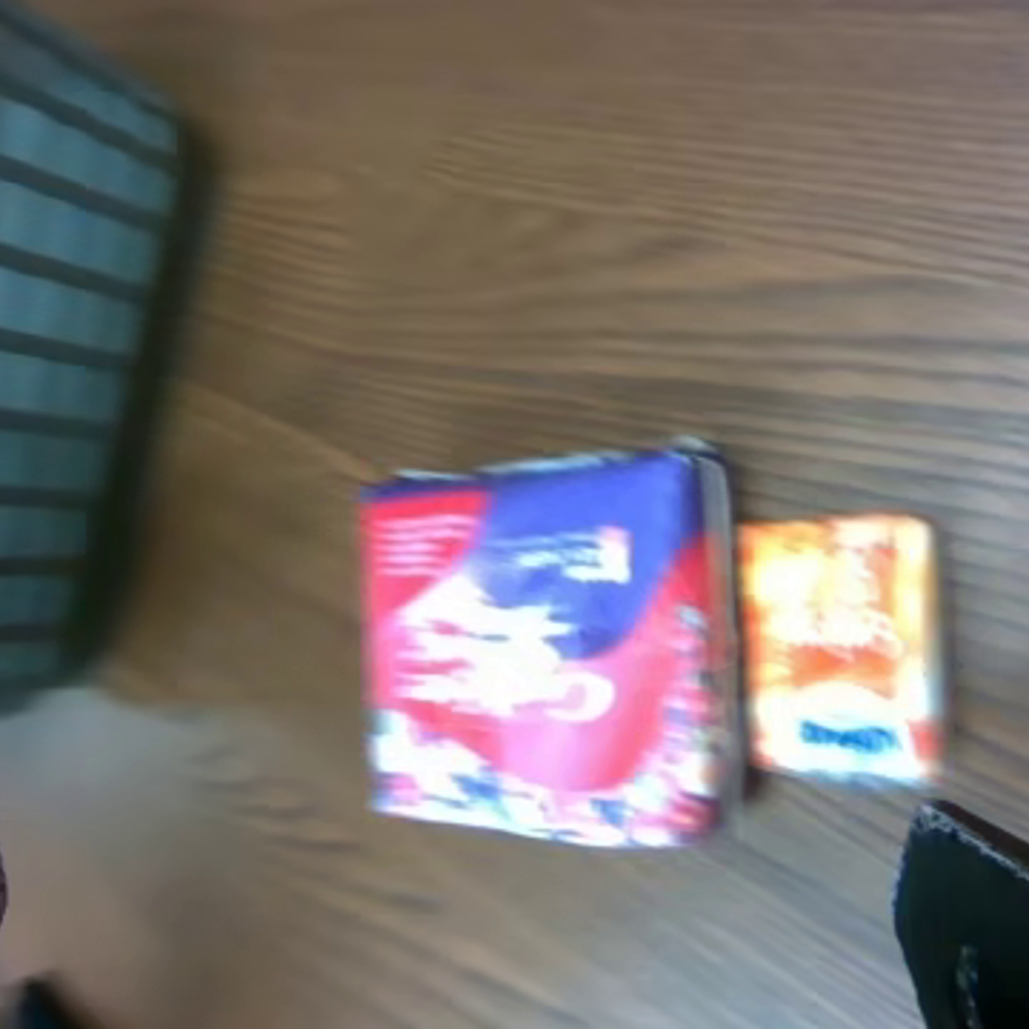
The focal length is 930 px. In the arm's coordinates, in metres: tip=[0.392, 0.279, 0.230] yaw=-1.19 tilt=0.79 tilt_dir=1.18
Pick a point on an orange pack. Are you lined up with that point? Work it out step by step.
Orange pack: pixel (841, 624)
Spot straight below the gripper: (873, 693)
Offset right in the image ≈ -0.009 m
Offset up in the image ≈ 0.019 m
Image right, in the arm's axes = (cos(yaw), sin(yaw)) = (cos(-1.19), sin(-1.19)) = (0.372, -0.928)
Image up, in the arm's axes = (-sin(yaw), cos(yaw)) = (0.928, 0.372)
Move = offset right × image right + offset up × image up = -0.009 × (0.372, -0.928) + 0.019 × (0.928, 0.372) = (0.014, 0.015) m
Goal = tip + move = (0.392, 0.279) + (0.014, 0.015) = (0.406, 0.294) m
Distance to move = √(0.014² + 0.015²) = 0.021 m
Lined up (within 0.02 m)? 0.021 ≥ 0.02, so no
